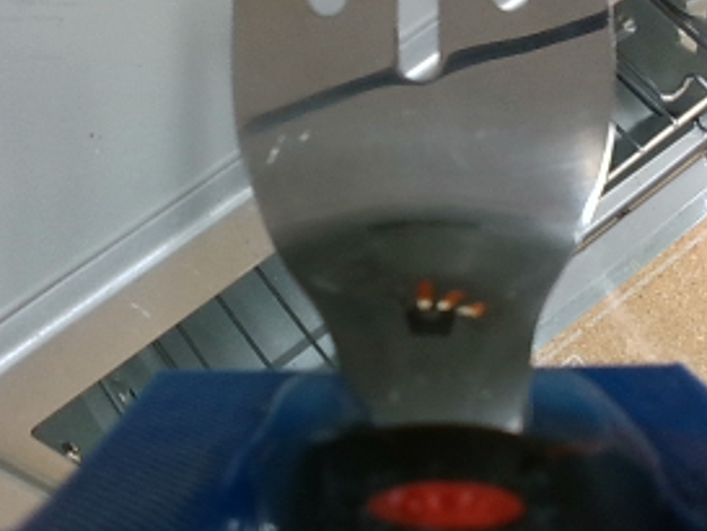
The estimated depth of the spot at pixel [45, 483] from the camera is 20.7 cm.
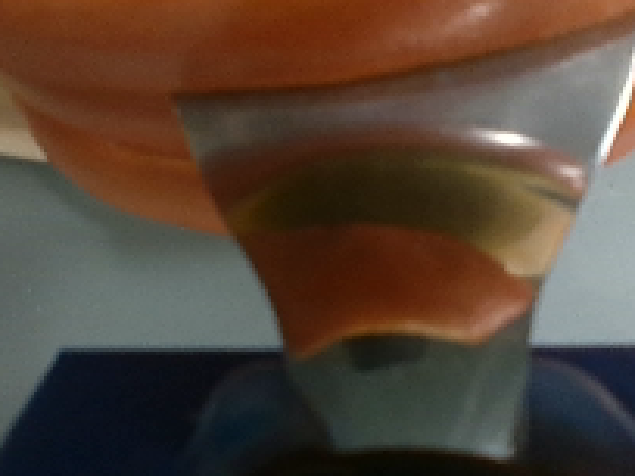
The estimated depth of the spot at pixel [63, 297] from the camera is 13.2 cm.
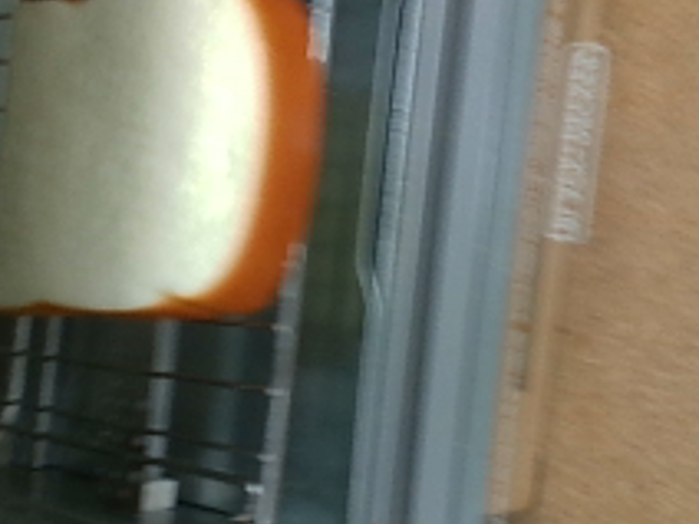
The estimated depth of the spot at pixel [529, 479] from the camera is 36.7 cm.
